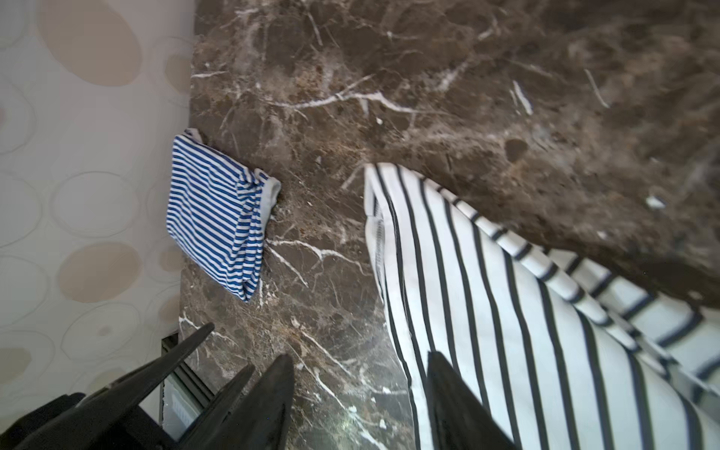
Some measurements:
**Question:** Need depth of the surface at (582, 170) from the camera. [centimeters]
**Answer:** 17.6

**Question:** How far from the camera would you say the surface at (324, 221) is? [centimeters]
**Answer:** 29.6

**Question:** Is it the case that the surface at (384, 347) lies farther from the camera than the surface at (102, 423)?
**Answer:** yep

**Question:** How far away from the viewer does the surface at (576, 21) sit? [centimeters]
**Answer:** 17.0

